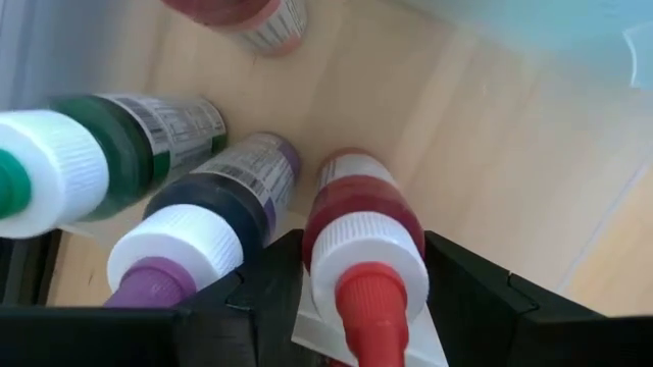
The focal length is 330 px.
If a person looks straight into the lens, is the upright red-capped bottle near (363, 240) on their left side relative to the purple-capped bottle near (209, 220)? yes
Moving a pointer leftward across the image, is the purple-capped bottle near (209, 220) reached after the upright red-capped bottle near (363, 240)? yes
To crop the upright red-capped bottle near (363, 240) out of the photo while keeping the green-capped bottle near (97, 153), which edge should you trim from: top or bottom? bottom
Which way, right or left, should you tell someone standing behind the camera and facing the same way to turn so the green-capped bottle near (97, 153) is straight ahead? left
